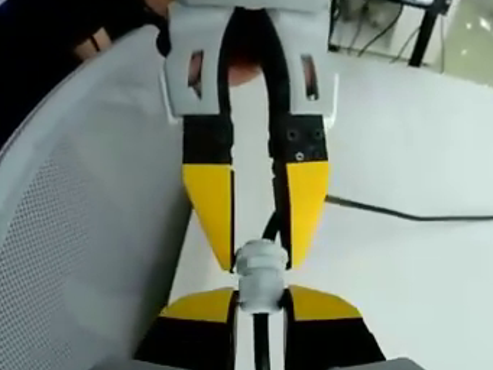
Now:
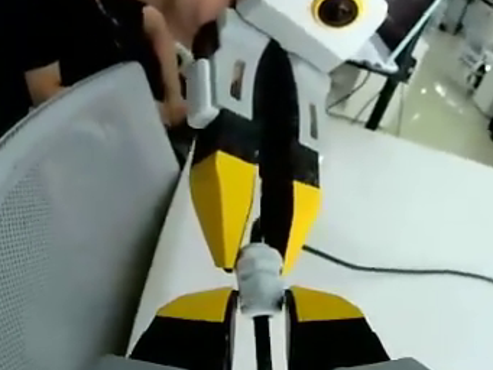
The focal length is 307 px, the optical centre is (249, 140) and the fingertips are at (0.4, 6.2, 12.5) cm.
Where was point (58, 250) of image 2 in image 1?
[93, 223]
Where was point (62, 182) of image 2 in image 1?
[91, 154]
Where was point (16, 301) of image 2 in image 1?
[52, 277]
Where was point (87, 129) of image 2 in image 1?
[109, 98]
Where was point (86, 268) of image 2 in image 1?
[126, 234]
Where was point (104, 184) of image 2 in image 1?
[134, 150]
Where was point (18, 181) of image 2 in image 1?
[42, 161]
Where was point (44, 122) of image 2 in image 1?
[61, 101]
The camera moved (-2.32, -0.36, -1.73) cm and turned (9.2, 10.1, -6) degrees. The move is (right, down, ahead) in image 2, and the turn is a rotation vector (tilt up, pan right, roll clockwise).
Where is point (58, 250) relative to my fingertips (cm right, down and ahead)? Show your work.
Match in image 1: (93, 223)
Lens distortion: too large to triangulate
Depth by eye ~ 22.5 cm
Right of the camera ~ -17.3 cm
Down from the camera ~ 9.9 cm
Offset = (right, down, depth) - fingertips = (-17.3, 9.9, 22.5) - (0.4, 6.2, 12.5) = (-17.7, 3.7, 10.0) cm
Between the fingers? no
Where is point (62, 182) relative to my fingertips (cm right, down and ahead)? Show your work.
Match in image 1: (91, 154)
Lens distortion: too large to triangulate
Depth by eye ~ 24.2 cm
Right of the camera ~ -17.1 cm
Down from the camera ~ 3.8 cm
Offset = (right, down, depth) - fingertips = (-17.1, 3.8, 24.2) - (0.4, 6.2, 12.5) = (-17.5, -2.4, 11.7) cm
Between the fingers? no
